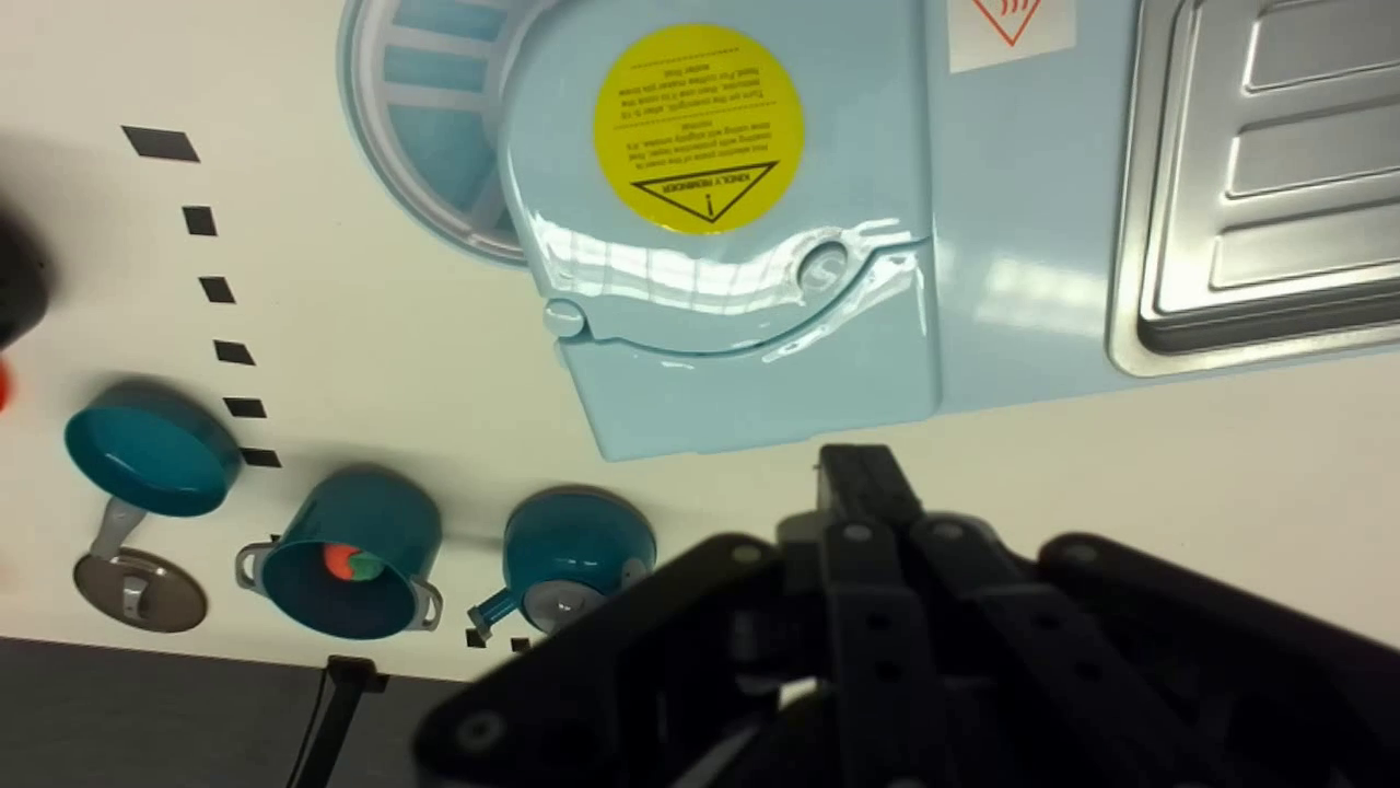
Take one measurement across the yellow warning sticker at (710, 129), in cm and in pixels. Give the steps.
Real span ≈ 6.4 cm
Edges: (593, 129), (803, 129)
Apparent span = 803 - 593 = 210 px
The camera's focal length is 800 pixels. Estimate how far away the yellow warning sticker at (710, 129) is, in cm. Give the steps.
Distance from the camera = focal length * real span / apparent span = 800 * 6.4 / 210 = 24.4 cm
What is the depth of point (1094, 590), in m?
0.114
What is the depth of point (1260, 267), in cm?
28.0
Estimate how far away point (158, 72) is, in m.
0.448
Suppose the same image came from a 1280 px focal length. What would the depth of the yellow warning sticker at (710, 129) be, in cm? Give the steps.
Distance from the camera = focal length * real span / apparent span = 1280 * 6.4 / 210 = 39.0 cm
